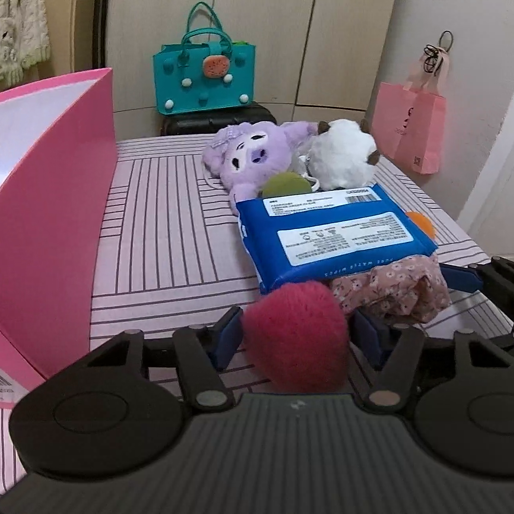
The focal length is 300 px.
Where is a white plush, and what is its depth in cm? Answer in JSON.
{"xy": [340, 154], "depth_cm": 27.6}
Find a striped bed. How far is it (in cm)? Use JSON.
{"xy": [162, 221], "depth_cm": 22.9}
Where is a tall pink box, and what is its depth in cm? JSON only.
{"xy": [55, 221], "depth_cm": 11.1}
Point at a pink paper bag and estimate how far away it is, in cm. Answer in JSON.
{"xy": [411, 123], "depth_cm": 86.9}
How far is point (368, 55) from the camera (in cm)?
100.8
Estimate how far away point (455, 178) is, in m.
0.808
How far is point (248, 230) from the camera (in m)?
0.190
